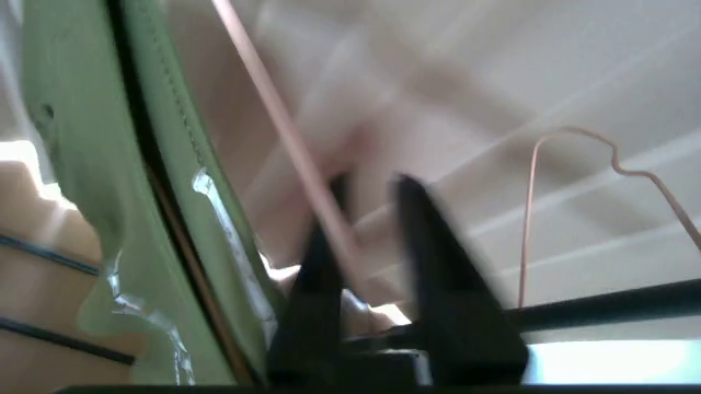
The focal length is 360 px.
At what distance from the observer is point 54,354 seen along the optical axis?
0.76 m

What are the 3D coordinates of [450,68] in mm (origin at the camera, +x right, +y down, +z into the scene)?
(131, -162, 451)

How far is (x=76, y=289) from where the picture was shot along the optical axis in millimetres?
810

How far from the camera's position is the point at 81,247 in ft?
2.76

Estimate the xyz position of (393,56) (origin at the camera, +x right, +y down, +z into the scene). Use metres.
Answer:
(0.058, -0.176, 0.447)

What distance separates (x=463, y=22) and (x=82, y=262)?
3.105ft

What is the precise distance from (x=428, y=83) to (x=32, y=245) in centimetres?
92.4

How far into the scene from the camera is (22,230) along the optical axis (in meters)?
0.80

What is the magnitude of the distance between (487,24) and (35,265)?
3.309ft

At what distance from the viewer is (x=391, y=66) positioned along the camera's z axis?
0.46 metres

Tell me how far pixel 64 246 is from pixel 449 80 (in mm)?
920

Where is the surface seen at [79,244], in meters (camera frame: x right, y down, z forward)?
(-0.643, 0.117, 0.842)

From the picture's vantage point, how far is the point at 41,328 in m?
0.76

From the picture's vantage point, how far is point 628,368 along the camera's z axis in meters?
0.83

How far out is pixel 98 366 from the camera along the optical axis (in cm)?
78.0

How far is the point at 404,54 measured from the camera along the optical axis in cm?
44.2

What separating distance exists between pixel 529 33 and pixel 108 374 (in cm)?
101.9
